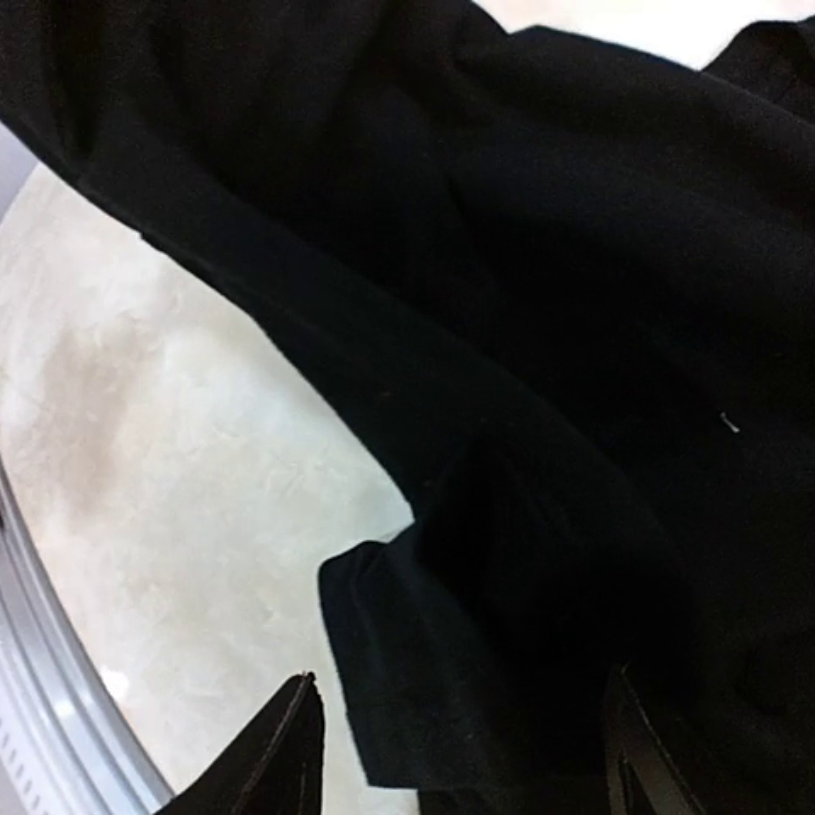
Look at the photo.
How far apart are the jaw tips and the black cloth at column 663, row 394? A rough figure will do. Answer in a sentence.
It's 4 inches.
